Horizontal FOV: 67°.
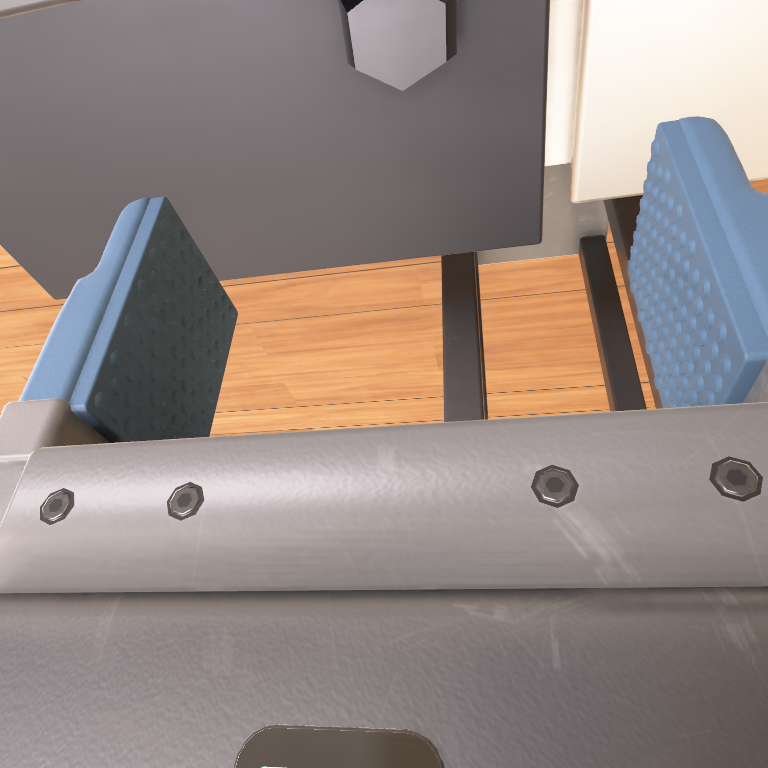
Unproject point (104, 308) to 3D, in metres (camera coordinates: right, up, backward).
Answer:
(-0.050, 0.013, -0.104)

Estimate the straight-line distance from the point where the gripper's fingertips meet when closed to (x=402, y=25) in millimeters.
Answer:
93

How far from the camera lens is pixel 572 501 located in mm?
61

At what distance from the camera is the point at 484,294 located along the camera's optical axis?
1.380 meters

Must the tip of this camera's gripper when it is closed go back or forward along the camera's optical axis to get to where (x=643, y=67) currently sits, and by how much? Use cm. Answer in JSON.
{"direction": "forward", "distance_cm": 6.9}

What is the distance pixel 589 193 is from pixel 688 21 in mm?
67

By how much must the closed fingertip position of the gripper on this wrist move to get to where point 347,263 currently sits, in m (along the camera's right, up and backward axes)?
(-0.023, 0.026, -0.158)

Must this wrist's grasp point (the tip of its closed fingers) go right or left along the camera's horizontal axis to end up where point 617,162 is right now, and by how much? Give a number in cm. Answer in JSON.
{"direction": "right", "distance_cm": 8.6}

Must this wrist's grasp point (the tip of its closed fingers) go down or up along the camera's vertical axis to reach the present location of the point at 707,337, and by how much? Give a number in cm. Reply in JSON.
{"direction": "down", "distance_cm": 2.6}

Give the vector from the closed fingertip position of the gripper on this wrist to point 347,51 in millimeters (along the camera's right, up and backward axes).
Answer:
(-17, 77, -64)

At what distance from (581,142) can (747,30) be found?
2.28 inches

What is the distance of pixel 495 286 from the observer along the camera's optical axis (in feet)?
4.449

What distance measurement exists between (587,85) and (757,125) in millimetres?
67

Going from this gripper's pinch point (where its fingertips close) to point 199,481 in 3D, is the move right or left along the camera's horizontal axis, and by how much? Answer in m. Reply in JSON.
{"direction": "left", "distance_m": 0.028}

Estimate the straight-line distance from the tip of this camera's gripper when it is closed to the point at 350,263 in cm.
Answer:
16.2

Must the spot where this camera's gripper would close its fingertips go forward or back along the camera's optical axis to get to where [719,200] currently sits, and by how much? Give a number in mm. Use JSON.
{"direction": "back", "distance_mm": 38}

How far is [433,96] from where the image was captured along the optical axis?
21.3cm

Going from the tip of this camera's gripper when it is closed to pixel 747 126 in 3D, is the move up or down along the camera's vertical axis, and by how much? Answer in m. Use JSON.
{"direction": "up", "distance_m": 0.061}

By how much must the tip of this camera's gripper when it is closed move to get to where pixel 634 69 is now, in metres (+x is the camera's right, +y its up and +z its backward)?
(0.080, 0.074, -0.070)

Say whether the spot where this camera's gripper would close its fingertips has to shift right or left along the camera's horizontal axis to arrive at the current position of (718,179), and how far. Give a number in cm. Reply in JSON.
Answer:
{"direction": "right", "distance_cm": 4.7}
